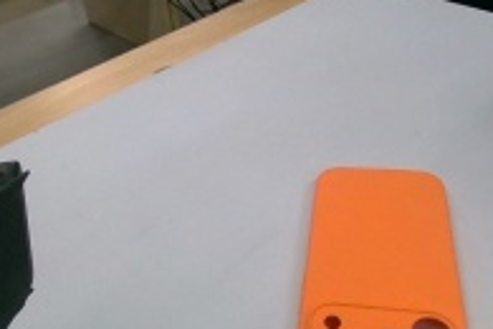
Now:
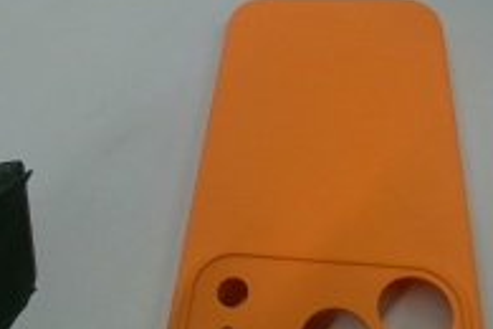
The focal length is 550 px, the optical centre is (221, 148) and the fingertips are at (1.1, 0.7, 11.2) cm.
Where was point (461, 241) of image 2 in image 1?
[456, 300]
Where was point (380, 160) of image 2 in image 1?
[410, 258]
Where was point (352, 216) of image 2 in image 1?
[395, 286]
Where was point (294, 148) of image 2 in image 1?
[361, 250]
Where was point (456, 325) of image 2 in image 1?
out of view
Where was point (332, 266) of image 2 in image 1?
[385, 311]
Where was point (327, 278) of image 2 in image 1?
[383, 316]
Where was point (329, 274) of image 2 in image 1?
[384, 314]
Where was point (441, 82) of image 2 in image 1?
[444, 217]
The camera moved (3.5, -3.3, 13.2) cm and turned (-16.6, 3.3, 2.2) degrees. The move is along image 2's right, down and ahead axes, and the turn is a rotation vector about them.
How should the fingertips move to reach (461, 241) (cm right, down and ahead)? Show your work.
In image 1: (456, 300)
Lens distortion: small
Corrected for the turn = (456, 300) rotated by (16.6, -3.3, -2.2) degrees = (415, 128)
Shift in y = 128 - 241 = -113 px
Pixels from centre = 128 - 148 = -20 px
Depth = (focal length * move down - pixels from centre * move ahead) / shift = (550 * (-3.3) - (-20) * 13.2) / (-113) = (-1815 - (-264)) / (-113) = -1551 / (-113) = 13.7 cm
Right of the camera = (x - centre x) * depth / focal length = (461 - 221) * 13.7 / 550 = 6.0 cm
Down from the camera = (y - centre y) * depth / focal length = (241 - 148) * 13.7 / 550 = 2.3 cm
From the fingertips = (right, down, depth) - fingertips = (6.0, 2.3, 13.7) - (1.1, 0.7, 11.2) = (4.9, 1.6, 2.5) cm
Between the fingers? no
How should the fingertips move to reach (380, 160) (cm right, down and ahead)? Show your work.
In image 1: (410, 258)
Lens distortion: small
Corrected for the turn = (410, 258) rotated by (16.6, -3.3, -2.2) degrees = (374, 90)
Shift in y = 90 - 160 = -70 px
Pixels from centre = 90 - 148 = -58 px
Depth = (focal length * move down - pixels from centre * move ahead) / shift = (550 * (-3.3) - (-58) * 13.2) / (-70) = (-1815 - (-765.6)) / (-70) = -1049.4 / (-70) = 15.0 cm
Right of the camera = (x - centre x) * depth / focal length = (380 - 221) * 15.0 / 550 = 4.3 cm
Down from the camera = (y - centre y) * depth / focal length = (160 - 148) * 15.0 / 550 = 0.3 cm
From the fingertips = (right, down, depth) - fingertips = (4.3, 0.3, 15.0) - (1.1, 0.7, 11.2) = (3.2, -0.4, 3.8) cm
Between the fingers? no
